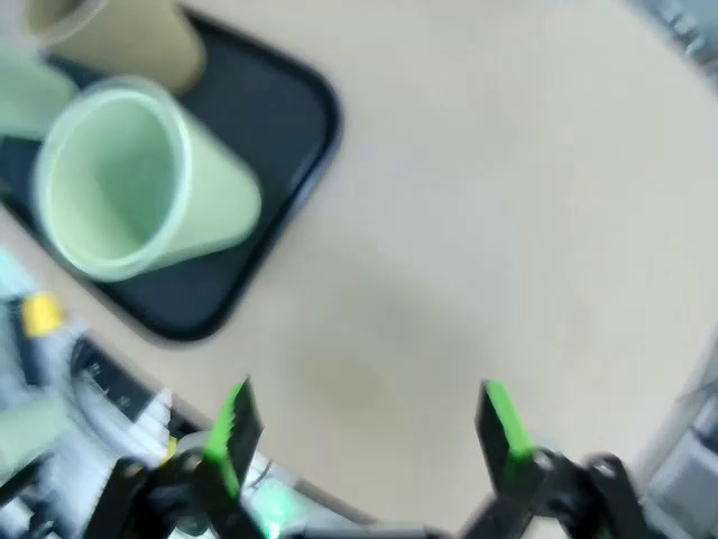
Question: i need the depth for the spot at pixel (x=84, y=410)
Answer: Around 475 mm.

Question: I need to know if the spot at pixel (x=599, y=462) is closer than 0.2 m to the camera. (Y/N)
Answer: Y

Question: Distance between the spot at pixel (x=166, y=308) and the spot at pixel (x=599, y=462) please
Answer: The distance is about 326 mm.

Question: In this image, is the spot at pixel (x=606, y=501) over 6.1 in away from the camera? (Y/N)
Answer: N

